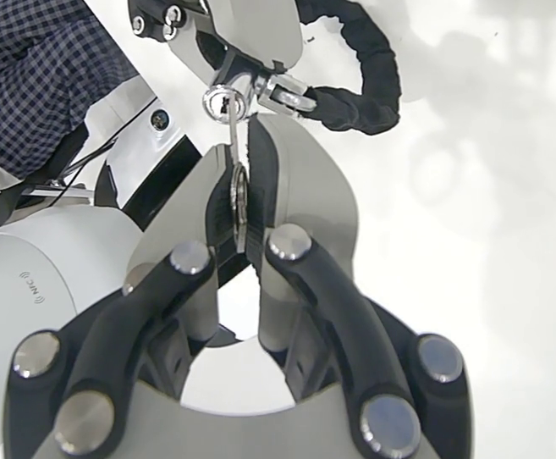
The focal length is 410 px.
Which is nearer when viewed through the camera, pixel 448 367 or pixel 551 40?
pixel 448 367

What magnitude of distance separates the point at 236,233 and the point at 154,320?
0.04 meters

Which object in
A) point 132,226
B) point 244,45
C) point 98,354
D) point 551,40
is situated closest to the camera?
point 98,354

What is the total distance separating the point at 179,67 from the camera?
480 millimetres

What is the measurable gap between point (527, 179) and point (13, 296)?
50.7 centimetres

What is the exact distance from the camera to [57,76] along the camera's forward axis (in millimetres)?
698

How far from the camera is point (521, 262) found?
406 mm

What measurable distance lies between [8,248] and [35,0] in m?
0.53

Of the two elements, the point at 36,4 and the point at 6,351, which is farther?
the point at 36,4

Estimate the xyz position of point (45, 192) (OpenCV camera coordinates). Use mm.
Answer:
(-561, -81, 927)

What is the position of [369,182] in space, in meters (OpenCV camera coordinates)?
(0.095, -0.050, 0.440)

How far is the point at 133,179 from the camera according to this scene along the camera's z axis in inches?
37.42

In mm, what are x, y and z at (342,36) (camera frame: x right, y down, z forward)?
(60, -180, 360)

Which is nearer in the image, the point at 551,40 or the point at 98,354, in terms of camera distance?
the point at 98,354

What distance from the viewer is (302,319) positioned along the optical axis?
0.08 meters

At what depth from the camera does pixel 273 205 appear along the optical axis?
9.2 centimetres

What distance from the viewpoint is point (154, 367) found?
7.5cm

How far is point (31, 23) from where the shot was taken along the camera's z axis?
68.0 centimetres

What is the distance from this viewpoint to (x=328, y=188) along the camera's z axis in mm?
91

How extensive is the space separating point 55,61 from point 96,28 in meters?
0.10

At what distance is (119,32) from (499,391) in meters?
0.63

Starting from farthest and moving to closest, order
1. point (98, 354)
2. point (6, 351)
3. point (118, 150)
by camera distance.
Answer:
point (118, 150) > point (6, 351) > point (98, 354)

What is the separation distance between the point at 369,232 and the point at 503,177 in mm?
149
